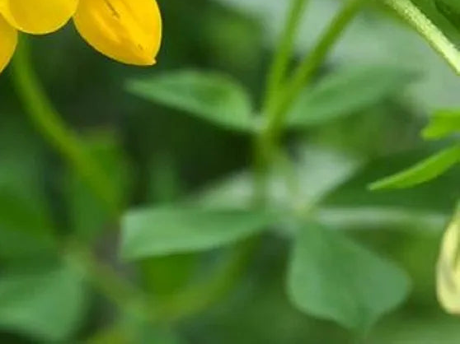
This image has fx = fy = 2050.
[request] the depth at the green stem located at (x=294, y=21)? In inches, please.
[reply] Approximately 7 in.
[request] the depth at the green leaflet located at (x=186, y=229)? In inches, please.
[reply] Approximately 7 in.
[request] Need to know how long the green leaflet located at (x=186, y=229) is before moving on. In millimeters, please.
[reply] Approximately 13 mm.
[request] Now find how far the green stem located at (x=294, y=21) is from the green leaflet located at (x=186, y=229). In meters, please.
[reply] Approximately 0.02 m.
